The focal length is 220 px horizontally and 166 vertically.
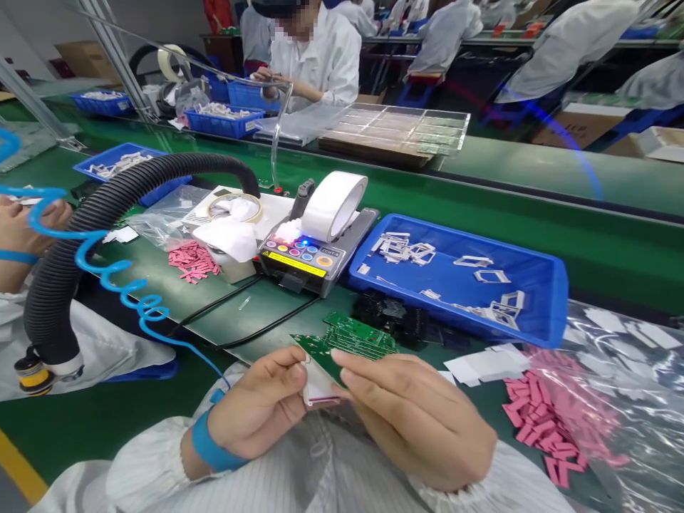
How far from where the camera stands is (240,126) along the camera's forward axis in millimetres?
658

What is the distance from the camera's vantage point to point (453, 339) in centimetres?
38.4

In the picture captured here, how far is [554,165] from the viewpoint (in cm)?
79.6

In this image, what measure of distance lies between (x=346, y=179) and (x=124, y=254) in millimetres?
467

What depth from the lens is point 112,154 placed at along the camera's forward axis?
429 millimetres

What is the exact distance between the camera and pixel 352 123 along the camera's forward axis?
2.493ft

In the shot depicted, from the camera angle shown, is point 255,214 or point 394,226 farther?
point 394,226

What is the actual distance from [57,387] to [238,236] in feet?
2.20

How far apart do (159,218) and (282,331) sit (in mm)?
340

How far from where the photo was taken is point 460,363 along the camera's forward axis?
0.36 m

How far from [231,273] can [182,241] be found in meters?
0.16

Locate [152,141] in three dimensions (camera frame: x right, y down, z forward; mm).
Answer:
(-816, -688, 769)

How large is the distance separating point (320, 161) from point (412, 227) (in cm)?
50.9

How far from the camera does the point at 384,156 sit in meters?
0.68

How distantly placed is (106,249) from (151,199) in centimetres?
18.2

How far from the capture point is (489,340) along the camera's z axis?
393 mm

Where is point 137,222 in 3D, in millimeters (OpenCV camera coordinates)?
(-429, -99, 368)

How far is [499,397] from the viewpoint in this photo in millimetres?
350

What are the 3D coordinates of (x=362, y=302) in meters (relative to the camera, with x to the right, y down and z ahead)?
(0.026, 0.094, 0.366)
